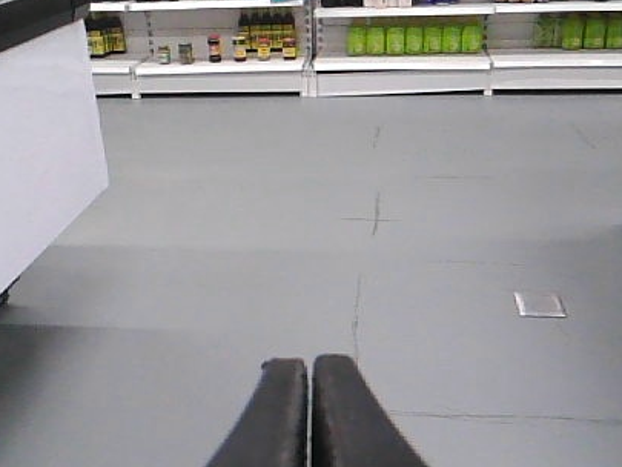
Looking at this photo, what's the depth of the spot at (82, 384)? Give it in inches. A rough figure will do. about 68 inches
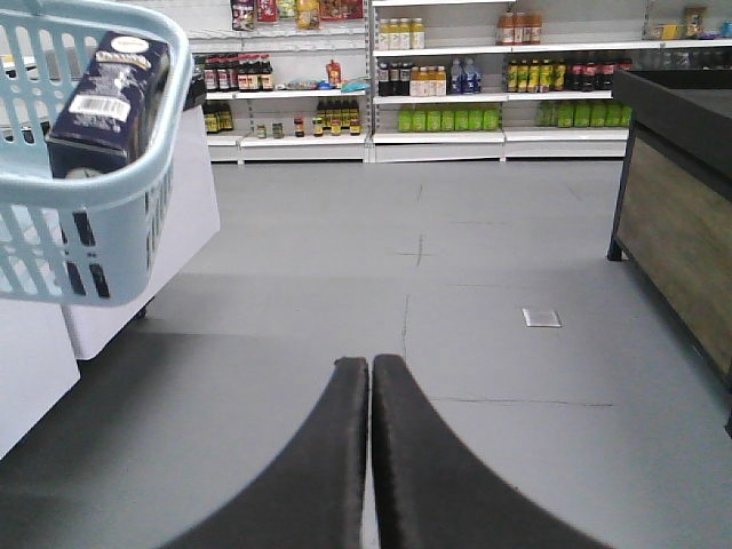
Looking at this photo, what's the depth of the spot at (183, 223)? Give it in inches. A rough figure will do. about 67 inches
